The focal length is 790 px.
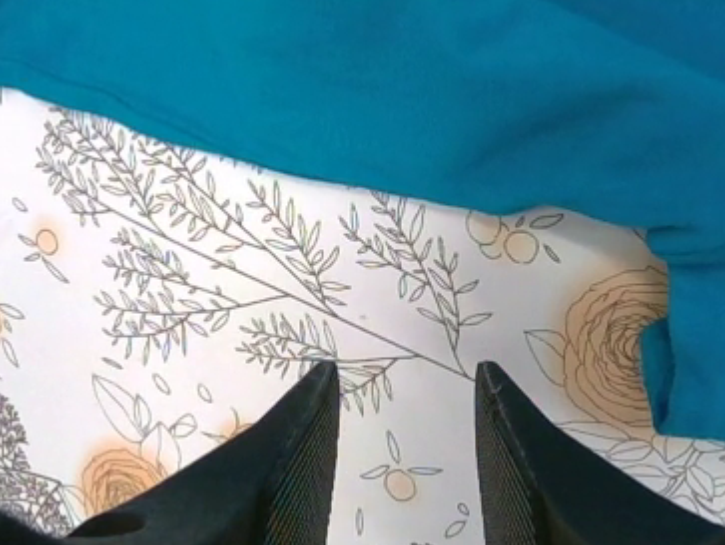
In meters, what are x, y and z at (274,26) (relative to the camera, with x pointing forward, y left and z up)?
(0.172, 0.019, 0.053)

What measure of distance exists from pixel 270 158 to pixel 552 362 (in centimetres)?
8.8

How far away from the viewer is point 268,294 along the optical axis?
0.219 meters

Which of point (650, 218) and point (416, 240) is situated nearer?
point (650, 218)

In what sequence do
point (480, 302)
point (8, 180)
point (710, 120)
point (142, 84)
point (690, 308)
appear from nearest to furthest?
point (710, 120) < point (690, 308) < point (480, 302) < point (142, 84) < point (8, 180)

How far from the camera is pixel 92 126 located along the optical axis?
231 millimetres

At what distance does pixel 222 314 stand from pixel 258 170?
0.143ft

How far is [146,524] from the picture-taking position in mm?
75

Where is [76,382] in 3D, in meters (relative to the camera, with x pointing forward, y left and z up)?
(0.256, 0.091, -0.035)

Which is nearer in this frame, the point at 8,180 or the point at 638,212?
the point at 638,212

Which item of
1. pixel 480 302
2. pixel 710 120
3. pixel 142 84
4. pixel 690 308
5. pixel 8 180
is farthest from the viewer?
pixel 8 180

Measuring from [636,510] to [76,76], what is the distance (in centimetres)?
19.9

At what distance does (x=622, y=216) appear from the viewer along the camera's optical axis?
0.159 m

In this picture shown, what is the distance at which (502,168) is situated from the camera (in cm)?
16.9

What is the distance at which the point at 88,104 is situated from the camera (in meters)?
0.227

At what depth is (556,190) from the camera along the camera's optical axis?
164 mm

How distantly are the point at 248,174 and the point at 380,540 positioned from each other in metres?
0.108

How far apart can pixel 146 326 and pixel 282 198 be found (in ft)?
0.206

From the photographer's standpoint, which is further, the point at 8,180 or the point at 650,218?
the point at 8,180

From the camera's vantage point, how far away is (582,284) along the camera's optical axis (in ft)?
0.597

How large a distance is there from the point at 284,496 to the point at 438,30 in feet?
0.336

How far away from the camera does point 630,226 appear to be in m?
0.160

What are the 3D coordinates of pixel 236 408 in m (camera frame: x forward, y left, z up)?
(0.232, 0.036, -0.040)
